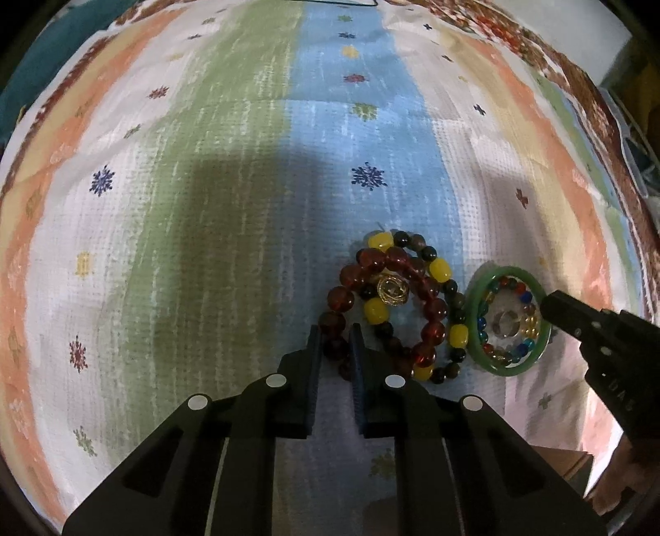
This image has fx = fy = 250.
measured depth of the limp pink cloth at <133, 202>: No limp pink cloth visible
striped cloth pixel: <230, 214>
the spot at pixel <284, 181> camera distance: 14 cm
